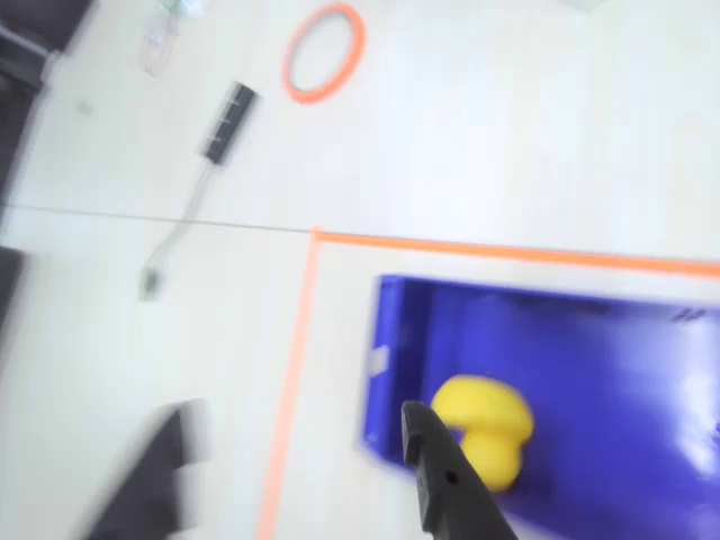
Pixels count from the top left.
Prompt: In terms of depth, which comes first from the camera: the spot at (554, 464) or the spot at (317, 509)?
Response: The spot at (554, 464)

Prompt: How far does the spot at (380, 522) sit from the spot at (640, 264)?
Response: 226 millimeters

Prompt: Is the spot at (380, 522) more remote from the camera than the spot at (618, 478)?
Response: Yep

